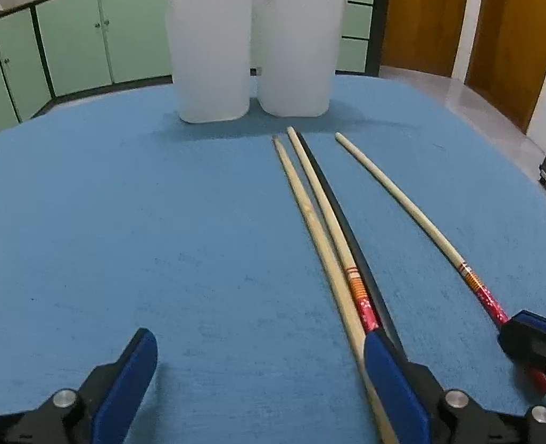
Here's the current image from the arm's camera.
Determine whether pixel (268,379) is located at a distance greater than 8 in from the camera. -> nope
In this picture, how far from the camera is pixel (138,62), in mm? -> Somewhere near 1726 mm.
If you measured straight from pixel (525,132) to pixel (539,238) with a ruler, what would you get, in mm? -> It comes to 2227 mm.
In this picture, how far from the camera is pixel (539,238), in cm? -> The camera is 18.8 cm from pixel (539,238).
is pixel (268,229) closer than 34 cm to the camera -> yep
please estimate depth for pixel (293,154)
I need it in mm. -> Maybe 243 mm.
